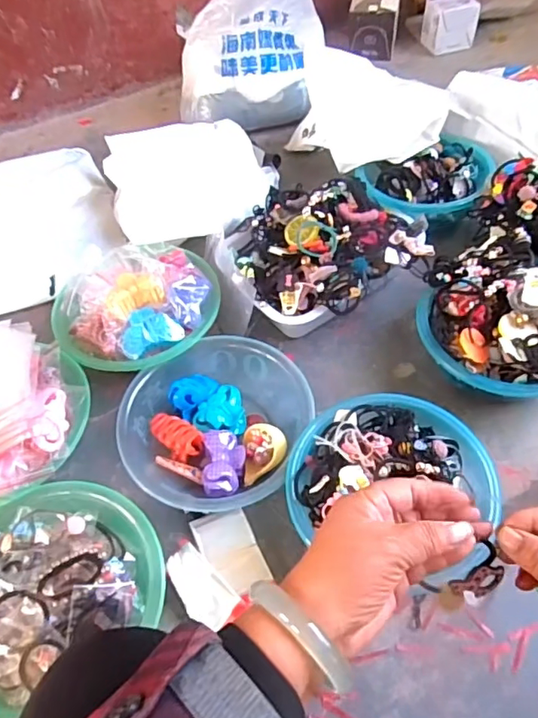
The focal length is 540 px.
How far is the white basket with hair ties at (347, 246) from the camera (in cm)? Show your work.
Edge pixels: (235, 251), (434, 251)
Actual size ~ 30.1 cm
Size in pixels = 434 - 235 = 199 px
Depth = focal length * actual size / size in pixels = 540 * 30.1 / 199 = 81.7 cm
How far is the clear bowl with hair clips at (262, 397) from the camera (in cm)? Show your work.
Edge pixels: (116, 416), (315, 416)
Actual size ~ 25.5 cm
Size in pixels = 315 - 116 = 199 px
Depth = focal length * actual size / size in pixels = 540 * 25.5 / 199 = 69.2 cm
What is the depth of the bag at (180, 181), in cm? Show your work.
Edge pixels: (114, 203), (278, 174)
Actual size ~ 28.9 cm
Size in pixels = sqrt((278 - 114)**2 + (203 - 174)**2) = 167 px
Depth = focal length * actual size / size in pixels = 540 * 28.9 / 167 = 93.4 cm
